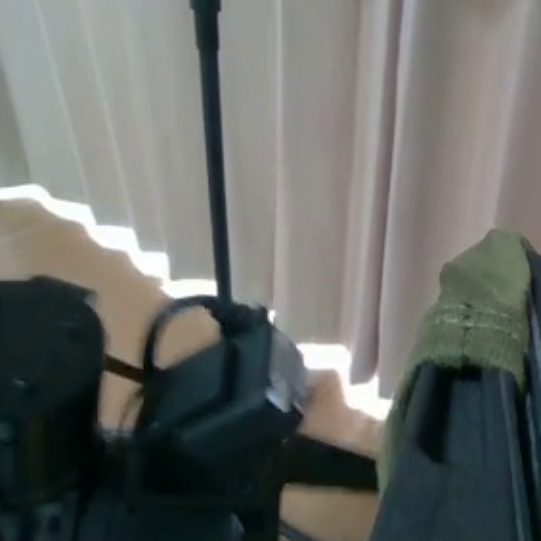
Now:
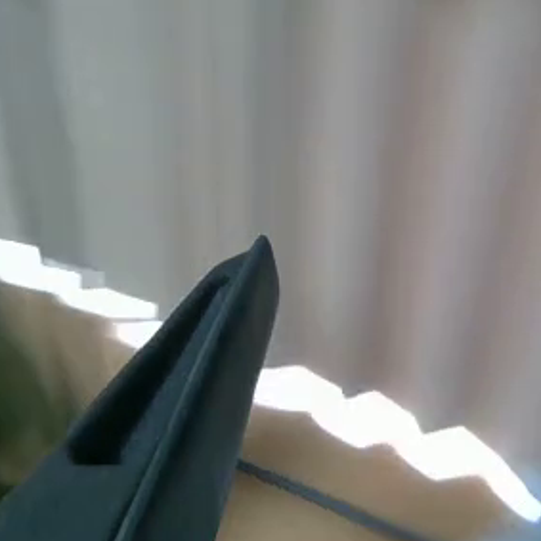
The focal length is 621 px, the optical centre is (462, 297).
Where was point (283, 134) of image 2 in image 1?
[426, 171]
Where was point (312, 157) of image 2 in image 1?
[451, 193]
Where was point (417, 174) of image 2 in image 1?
out of view
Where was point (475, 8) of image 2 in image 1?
out of view
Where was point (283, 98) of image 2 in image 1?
[429, 138]
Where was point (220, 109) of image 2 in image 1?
[369, 147]
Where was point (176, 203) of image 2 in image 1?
[322, 231]
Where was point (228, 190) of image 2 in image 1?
[370, 220]
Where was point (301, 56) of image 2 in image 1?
[448, 99]
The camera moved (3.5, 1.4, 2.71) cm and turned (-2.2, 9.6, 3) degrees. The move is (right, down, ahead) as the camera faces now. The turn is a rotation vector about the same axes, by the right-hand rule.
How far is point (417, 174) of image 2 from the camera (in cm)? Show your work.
Same point in image 1: out of view, so can't triangulate
Estimated depth ≈ 86.5 cm
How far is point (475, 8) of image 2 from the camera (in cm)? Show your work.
Same point in image 1: out of view, so can't triangulate
Estimated depth ≈ 72.6 cm
